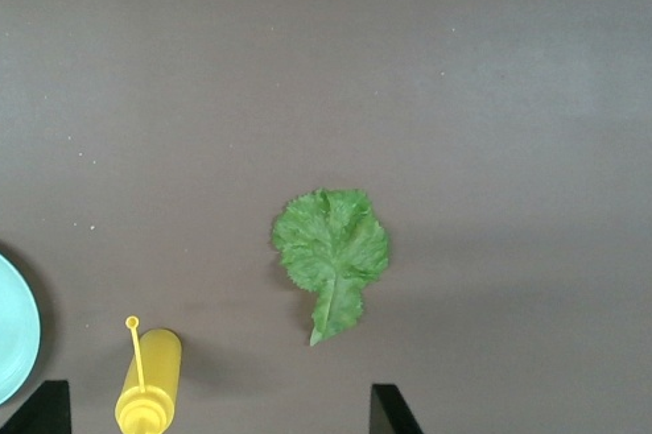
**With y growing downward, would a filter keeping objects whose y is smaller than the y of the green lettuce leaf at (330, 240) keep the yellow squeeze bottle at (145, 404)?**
no

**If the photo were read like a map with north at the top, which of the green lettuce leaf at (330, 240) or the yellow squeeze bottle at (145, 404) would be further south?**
the yellow squeeze bottle

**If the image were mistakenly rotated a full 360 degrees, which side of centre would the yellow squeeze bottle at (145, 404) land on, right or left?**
left

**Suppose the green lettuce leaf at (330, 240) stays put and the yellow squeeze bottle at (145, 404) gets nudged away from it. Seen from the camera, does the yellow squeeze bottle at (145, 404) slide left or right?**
left

